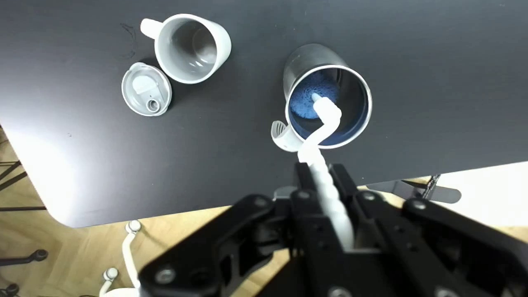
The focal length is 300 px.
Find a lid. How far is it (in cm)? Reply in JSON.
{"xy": [144, 93], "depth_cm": 53.3}
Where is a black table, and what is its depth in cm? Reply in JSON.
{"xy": [230, 148], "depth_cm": 58.0}
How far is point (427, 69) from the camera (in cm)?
50.1
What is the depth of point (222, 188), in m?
0.615
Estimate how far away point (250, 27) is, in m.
0.492
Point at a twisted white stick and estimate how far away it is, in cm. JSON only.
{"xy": [324, 181], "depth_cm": 14.9}
